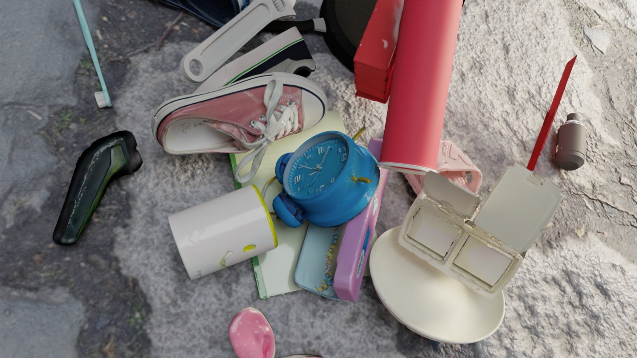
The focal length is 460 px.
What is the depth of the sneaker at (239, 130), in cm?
57.1
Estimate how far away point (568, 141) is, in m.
0.776
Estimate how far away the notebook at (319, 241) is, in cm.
63.0
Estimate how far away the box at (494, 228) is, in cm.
52.5
